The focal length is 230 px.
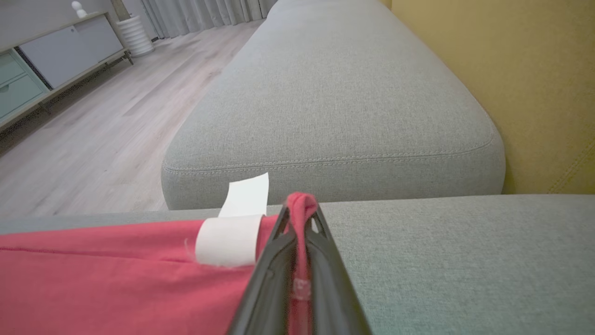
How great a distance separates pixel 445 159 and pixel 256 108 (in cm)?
29.6

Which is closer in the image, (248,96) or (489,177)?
(489,177)

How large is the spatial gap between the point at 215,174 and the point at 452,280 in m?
0.313

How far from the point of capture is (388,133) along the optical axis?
31.2 centimetres

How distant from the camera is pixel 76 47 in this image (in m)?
1.754

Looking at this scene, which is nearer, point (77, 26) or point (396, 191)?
point (396, 191)

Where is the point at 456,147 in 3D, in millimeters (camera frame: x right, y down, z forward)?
(207, -51, 296)

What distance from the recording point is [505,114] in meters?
0.329

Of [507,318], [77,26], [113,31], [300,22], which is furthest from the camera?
[113,31]

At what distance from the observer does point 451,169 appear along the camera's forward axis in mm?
299

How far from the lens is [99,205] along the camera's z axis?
2.813ft

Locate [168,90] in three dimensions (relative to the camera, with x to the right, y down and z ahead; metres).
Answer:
(-0.892, -0.660, 1.568)

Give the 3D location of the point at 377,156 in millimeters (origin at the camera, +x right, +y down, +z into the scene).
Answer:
(106, -40, 306)

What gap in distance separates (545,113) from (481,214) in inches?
7.87

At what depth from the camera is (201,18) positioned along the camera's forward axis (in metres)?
2.852

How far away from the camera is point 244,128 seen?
1.202ft

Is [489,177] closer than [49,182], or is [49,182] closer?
[489,177]

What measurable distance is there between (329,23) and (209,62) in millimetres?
1552

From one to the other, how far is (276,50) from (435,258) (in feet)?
1.921

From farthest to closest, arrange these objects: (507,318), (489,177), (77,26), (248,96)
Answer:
(77,26) → (248,96) → (489,177) → (507,318)

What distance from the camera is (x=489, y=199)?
218mm

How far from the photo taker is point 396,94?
35.7 centimetres

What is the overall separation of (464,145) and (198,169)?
0.378 metres
